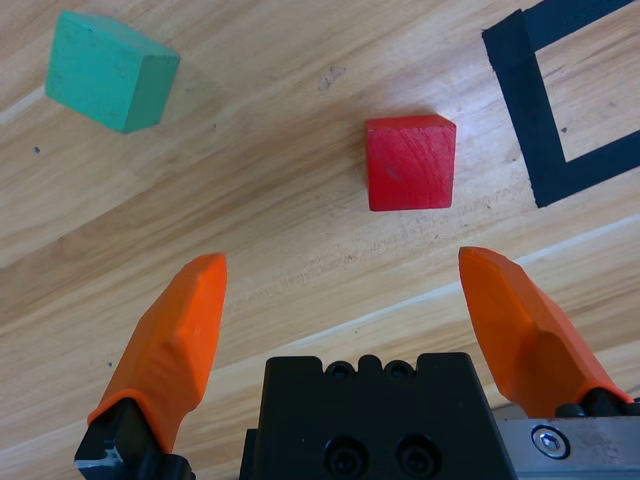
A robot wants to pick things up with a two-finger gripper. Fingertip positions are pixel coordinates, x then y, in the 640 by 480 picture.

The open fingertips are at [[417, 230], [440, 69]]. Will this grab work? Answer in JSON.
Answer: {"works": true}

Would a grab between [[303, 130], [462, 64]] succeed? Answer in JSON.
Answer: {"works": false, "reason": "slips"}

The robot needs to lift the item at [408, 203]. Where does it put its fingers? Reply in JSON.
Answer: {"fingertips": [[346, 157], [462, 155]]}

